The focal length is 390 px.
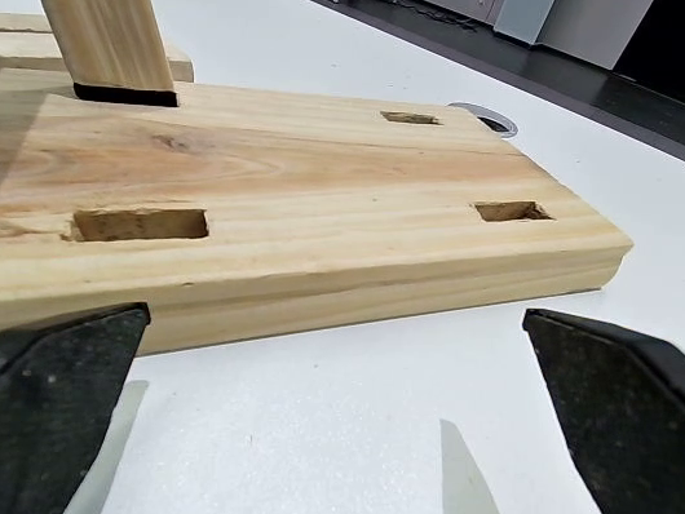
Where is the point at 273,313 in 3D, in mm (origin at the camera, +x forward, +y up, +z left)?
(118, -17, 21)

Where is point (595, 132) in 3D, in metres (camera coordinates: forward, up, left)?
(0.362, 0.111, -0.226)

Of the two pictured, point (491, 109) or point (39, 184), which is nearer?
point (39, 184)

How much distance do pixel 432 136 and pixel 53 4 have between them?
0.165m

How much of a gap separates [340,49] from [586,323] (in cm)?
38.0

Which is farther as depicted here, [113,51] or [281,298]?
[113,51]

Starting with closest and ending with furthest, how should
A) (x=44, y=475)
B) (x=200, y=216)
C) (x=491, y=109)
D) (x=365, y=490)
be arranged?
(x=44, y=475) < (x=365, y=490) < (x=200, y=216) < (x=491, y=109)

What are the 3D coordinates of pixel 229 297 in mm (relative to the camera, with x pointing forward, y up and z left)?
(109, -12, 32)

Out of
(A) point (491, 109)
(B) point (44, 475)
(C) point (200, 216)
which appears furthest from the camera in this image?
(A) point (491, 109)

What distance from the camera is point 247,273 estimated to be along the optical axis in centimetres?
10.8

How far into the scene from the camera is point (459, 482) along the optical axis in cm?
10.1

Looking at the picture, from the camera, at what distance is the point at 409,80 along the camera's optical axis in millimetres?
363

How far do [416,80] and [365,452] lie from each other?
1.132 ft

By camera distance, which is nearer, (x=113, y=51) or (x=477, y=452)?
(x=477, y=452)

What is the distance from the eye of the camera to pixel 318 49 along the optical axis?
0.376m

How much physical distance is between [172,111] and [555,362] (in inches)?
6.48

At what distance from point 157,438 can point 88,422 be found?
0.089 ft

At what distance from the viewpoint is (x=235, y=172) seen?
14.3 cm

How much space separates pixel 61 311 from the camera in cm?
9.2

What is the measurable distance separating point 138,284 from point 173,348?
25mm

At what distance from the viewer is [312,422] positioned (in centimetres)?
10.5

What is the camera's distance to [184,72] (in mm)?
232

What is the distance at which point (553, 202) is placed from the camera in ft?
0.594
